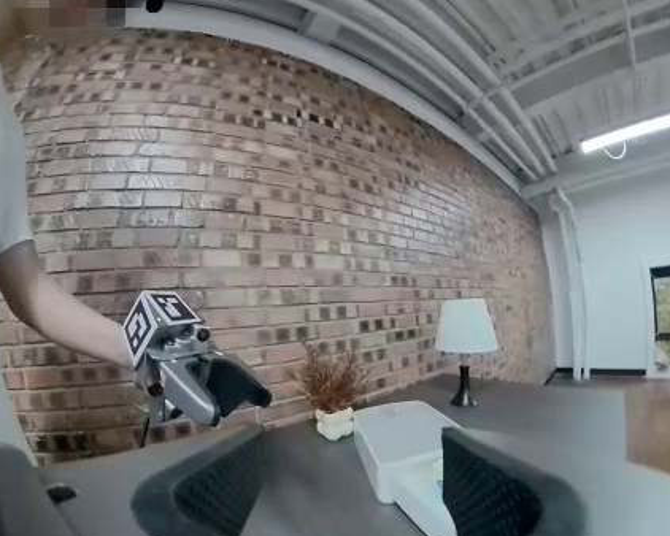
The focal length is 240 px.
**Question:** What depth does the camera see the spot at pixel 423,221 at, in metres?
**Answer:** 1.244 m.

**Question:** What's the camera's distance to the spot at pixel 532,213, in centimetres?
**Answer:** 283.2 cm.

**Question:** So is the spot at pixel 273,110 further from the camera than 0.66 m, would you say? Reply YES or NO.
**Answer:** YES.

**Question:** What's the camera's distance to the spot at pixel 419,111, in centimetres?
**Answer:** 153.9 cm.

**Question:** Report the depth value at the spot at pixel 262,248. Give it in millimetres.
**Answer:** 764 mm.

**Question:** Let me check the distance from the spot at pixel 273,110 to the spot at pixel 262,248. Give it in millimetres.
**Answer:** 607 mm.

